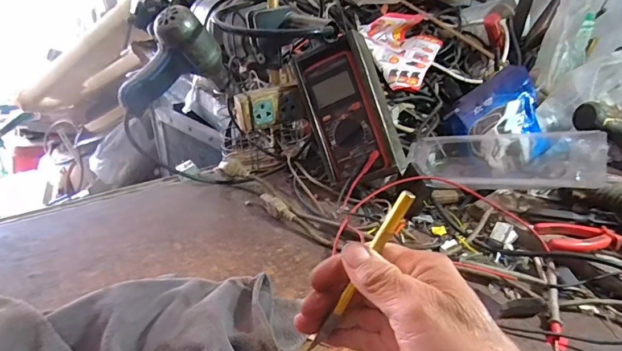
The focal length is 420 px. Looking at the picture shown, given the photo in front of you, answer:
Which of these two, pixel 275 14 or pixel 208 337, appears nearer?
pixel 208 337

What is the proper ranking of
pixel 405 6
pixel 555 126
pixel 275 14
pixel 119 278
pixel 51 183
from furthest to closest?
pixel 51 183, pixel 405 6, pixel 555 126, pixel 275 14, pixel 119 278

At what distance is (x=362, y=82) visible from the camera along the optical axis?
583 mm

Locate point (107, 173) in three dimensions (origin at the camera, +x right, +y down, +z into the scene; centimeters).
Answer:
(-84.5, -0.7, 177.8)

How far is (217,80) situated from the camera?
64.6 cm

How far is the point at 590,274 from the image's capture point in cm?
47.9

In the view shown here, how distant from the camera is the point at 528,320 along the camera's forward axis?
43.1 cm

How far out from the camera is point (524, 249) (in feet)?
1.776

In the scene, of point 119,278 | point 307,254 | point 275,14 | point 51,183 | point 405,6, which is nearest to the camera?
point 119,278

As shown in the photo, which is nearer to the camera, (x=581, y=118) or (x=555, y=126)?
(x=581, y=118)

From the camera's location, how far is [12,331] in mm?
349

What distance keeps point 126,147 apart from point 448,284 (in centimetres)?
176.3

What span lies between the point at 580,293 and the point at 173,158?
1.034m

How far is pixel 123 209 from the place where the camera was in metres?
0.589

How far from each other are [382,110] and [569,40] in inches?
17.77

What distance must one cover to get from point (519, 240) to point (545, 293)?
0.096 m

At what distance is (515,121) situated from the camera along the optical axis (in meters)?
0.647

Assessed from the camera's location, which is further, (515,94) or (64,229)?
(515,94)

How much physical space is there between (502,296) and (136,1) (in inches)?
57.73

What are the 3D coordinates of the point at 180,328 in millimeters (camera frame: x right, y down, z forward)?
(-114, 134, 370)

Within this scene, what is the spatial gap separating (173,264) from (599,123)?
639mm

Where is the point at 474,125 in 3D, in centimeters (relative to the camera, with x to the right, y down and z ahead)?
(26.2, -7.9, 66.4)

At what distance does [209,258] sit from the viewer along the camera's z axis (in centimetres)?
50.3
